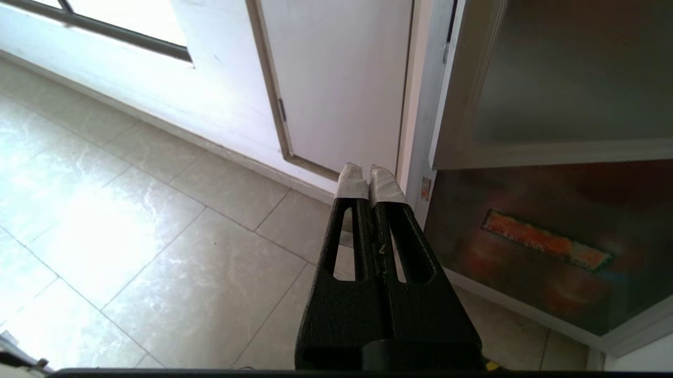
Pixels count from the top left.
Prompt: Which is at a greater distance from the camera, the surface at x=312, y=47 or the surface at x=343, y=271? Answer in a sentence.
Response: The surface at x=343, y=271 lies farther out.

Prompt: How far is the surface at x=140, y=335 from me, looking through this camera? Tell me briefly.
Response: 126 centimetres or so.

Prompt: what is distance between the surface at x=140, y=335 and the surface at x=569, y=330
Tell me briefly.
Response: Somewhere around 145 centimetres.

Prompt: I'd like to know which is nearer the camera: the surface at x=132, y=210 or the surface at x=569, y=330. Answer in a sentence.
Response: The surface at x=569, y=330 is closest.

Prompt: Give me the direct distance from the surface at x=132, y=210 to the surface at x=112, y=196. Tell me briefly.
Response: Around 17 centimetres.

